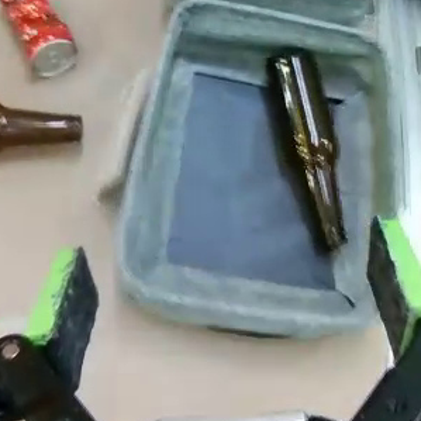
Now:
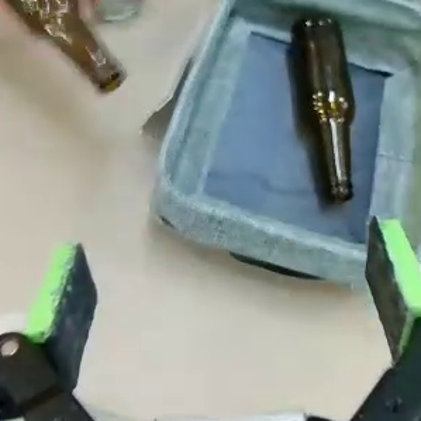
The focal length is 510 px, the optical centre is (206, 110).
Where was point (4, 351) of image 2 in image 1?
on the gripper
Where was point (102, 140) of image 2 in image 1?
[55, 212]
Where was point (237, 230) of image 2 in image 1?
[204, 305]
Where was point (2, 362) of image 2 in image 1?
on the gripper
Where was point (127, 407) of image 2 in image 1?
out of view
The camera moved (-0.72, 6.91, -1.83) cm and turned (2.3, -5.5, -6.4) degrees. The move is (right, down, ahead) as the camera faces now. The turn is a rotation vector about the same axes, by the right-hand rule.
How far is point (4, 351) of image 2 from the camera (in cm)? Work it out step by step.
Match in image 1: it moves with the camera, so can't triangulate
Estimated depth ~ 9.1 cm
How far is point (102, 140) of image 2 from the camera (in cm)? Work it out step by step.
Match in image 1: (55, 212)
Lens distortion: too large to triangulate
Estimated depth ~ 46.9 cm
